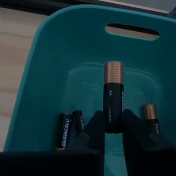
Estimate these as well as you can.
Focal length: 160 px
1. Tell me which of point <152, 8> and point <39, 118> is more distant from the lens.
point <152, 8>
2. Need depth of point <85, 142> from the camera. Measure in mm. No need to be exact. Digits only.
63
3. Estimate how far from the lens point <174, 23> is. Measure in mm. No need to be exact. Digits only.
120
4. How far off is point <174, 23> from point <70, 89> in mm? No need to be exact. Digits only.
118
